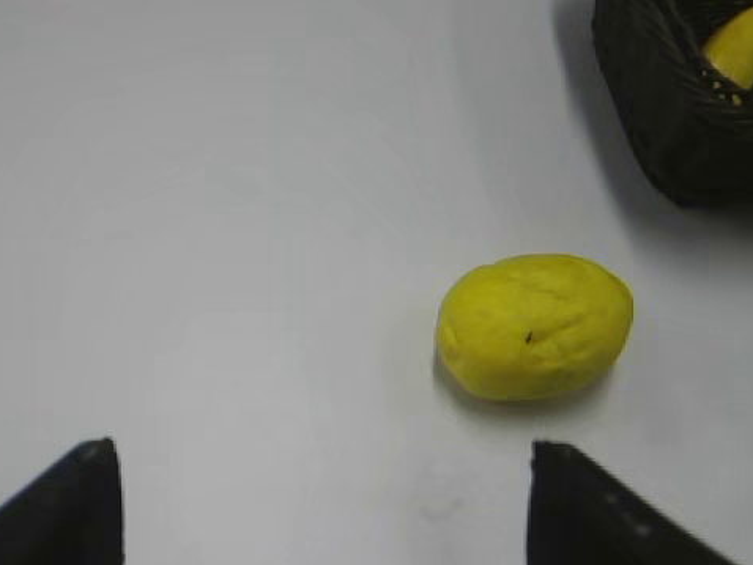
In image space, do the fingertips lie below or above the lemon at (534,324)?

below

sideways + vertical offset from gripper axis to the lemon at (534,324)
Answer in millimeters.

right by 87 / down by 49

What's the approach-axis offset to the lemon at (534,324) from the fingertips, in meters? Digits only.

0.188

